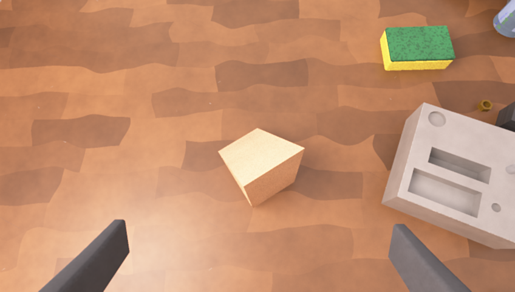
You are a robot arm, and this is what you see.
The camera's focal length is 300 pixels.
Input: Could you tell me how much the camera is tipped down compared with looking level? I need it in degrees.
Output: 70
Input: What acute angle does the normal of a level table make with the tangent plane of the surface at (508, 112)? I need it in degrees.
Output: 0
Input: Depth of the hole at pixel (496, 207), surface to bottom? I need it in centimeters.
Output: 0.5
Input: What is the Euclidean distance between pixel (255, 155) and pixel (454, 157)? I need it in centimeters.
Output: 25.9
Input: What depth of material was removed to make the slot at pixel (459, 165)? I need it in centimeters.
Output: 2.8
